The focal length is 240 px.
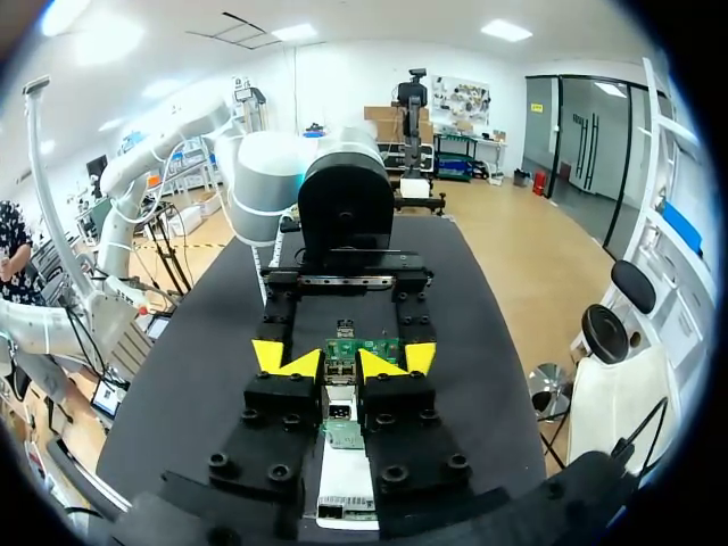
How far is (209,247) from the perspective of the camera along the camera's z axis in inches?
88.58

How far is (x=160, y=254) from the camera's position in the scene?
4.408 feet

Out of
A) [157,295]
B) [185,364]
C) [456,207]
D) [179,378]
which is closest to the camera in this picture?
[179,378]

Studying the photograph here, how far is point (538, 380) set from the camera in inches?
35.03

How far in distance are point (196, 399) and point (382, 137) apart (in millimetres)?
3347

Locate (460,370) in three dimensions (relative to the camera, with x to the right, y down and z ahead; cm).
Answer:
(16.7, 15.8, 30.9)

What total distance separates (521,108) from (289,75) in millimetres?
4126

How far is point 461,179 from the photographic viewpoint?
11.122ft

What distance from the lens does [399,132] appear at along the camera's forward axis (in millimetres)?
2818

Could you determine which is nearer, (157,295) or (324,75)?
(157,295)

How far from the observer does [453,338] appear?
0.357 meters

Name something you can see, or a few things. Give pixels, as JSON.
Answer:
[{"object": "optical module", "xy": [338, 399]}]

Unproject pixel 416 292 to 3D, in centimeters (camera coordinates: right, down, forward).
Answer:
(5.0, 2.0, 17.3)

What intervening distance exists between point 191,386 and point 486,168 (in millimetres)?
4406

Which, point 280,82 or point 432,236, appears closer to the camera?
point 432,236

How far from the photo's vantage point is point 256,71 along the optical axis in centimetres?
266.7

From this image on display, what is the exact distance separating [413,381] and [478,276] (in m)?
0.471

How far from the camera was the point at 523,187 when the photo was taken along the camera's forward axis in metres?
3.343
